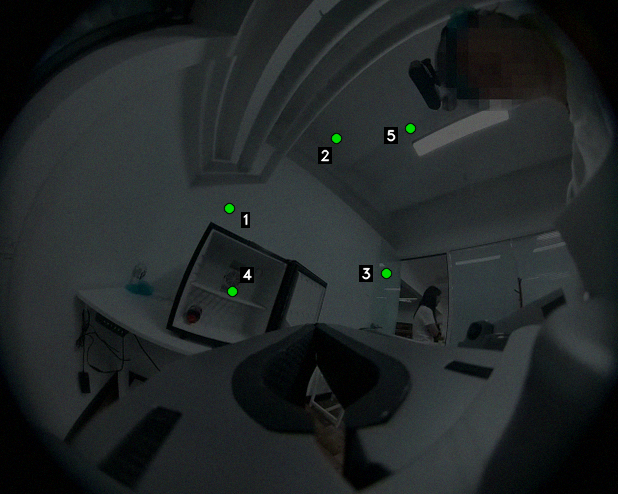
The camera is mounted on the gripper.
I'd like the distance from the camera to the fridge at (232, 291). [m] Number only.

0.71

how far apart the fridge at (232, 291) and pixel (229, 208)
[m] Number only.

0.69

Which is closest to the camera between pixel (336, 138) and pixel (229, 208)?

pixel (229, 208)

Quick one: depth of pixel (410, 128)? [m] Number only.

1.27

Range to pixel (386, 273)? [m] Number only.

2.27

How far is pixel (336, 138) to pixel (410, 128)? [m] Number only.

0.97

